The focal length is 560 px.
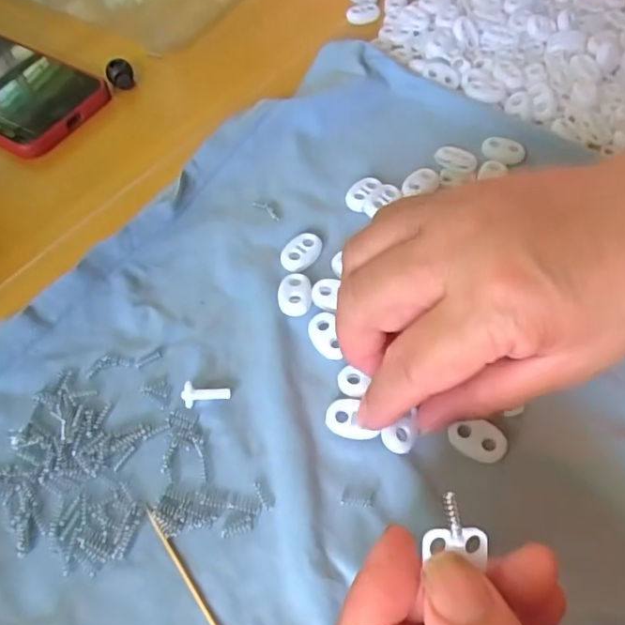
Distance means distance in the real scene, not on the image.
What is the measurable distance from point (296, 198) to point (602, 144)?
0.549 ft

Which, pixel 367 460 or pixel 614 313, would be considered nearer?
pixel 614 313

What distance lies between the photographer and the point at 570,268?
16.1cm

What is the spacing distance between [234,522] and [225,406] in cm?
4.6

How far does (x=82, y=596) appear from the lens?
19.2 centimetres

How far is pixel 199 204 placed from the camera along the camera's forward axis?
0.286 meters

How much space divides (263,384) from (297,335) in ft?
0.088

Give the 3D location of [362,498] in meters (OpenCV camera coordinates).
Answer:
(0.019, 0.070, 0.209)

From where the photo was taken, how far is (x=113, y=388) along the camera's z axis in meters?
0.234

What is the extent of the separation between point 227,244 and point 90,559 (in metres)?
0.148

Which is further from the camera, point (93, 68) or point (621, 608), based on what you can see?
point (93, 68)

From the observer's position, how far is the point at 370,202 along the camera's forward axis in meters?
0.277

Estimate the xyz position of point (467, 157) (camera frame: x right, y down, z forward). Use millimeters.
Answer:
(81, -81, 292)

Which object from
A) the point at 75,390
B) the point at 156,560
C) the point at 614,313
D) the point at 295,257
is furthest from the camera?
the point at 295,257

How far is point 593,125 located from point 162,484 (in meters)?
0.282

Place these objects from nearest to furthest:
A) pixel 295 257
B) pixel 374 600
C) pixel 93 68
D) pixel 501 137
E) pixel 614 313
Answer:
pixel 374 600 → pixel 614 313 → pixel 295 257 → pixel 501 137 → pixel 93 68

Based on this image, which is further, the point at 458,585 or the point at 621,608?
the point at 621,608

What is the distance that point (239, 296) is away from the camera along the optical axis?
0.846 ft

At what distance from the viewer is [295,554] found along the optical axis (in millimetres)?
197

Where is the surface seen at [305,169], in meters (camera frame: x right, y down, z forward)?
(-0.004, -0.076, 0.298)

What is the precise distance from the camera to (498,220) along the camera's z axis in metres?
0.170

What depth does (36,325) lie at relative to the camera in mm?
242

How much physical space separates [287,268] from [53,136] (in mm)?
165
